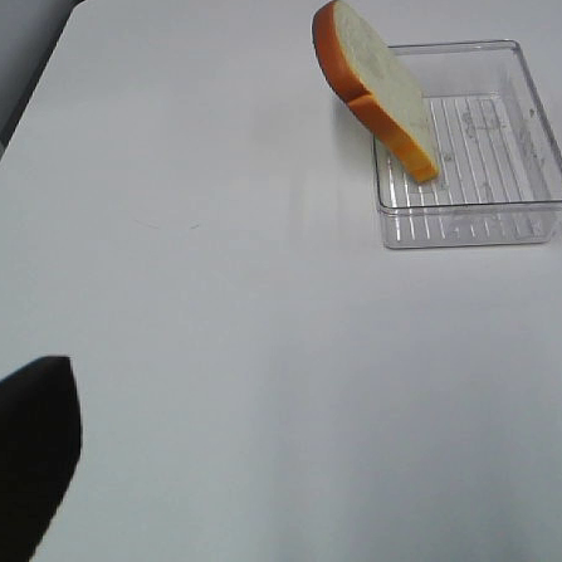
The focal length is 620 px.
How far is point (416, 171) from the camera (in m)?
0.480
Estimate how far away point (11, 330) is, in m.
0.421
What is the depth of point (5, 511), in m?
0.095
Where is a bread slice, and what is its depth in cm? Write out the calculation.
Location: (361, 68)
Endpoints: (316, 15), (435, 156)
Size in the image = sqrt((435 - 316)^2 + (156 - 15)^2) = 185 px
Physical size ≈ 14.0 cm
Depth = focal length * physical size / size in the image = 620 * 14.0 / 185 = 46.9 cm
